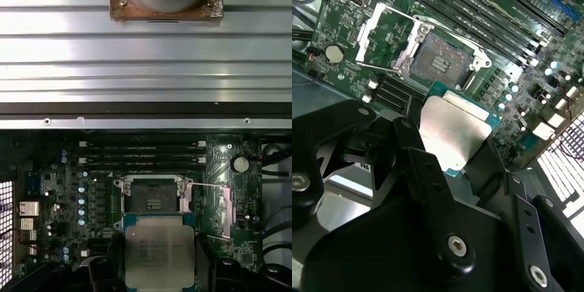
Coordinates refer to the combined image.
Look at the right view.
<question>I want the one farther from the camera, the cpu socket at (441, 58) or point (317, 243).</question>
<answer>the cpu socket at (441, 58)</answer>
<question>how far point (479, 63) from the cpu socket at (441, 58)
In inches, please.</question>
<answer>1.8 in</answer>
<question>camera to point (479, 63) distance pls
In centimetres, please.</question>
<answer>28.1 cm</answer>
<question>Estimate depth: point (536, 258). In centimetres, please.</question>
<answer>7.4 cm</answer>
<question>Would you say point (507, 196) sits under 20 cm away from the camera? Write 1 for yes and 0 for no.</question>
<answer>1</answer>
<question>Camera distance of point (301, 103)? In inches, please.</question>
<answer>9.7 in</answer>
